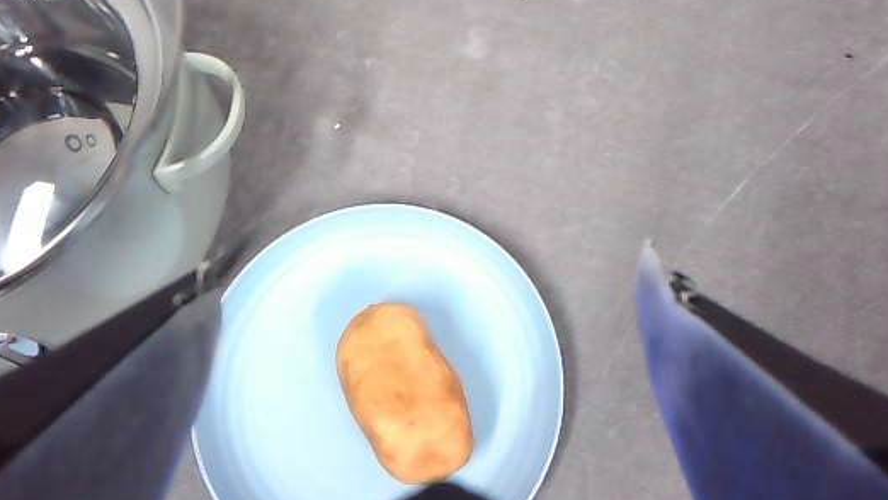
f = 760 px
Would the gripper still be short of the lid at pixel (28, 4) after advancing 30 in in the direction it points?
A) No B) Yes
A
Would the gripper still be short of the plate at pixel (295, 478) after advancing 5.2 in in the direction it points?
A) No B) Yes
B
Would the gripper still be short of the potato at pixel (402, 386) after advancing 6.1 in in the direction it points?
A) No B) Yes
B
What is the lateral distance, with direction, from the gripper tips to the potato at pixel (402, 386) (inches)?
Left: 0.6 in.
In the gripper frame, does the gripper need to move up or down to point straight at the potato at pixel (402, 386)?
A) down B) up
A
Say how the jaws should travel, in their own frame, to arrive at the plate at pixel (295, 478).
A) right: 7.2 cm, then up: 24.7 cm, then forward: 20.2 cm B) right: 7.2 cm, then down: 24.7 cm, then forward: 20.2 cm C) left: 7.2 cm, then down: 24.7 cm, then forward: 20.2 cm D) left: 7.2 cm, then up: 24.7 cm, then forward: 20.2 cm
C
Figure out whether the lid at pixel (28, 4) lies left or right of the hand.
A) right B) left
B
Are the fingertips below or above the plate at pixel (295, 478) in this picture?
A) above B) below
A
